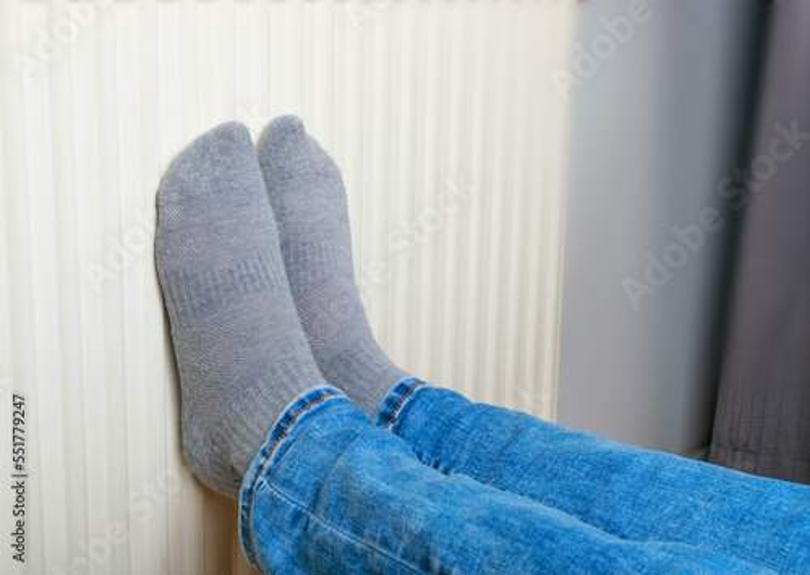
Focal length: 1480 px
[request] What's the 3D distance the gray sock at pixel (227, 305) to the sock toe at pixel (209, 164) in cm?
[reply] roughly 9.6cm
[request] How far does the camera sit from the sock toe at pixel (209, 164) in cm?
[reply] roughly 97.6cm
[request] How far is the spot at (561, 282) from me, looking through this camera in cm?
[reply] roughly 128.8cm
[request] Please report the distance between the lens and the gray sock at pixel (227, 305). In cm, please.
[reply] roughly 99.7cm
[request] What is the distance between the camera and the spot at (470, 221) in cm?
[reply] roughly 118.2cm
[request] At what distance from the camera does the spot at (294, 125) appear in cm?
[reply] roughly 101.4cm
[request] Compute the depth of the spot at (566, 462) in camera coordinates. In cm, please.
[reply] roughly 91.1cm
